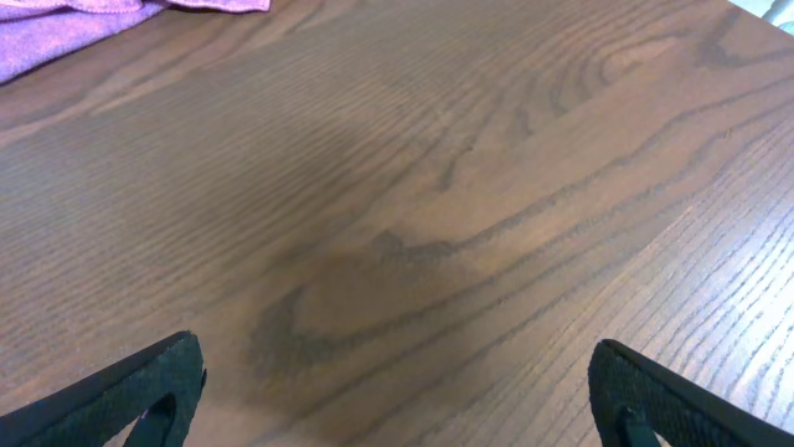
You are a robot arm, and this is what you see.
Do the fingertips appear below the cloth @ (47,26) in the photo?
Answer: Yes.
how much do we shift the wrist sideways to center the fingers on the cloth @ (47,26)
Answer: 0.236 metres left.
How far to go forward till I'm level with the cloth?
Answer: 0.228 metres.
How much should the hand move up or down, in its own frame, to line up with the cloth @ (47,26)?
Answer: 0.079 metres up.
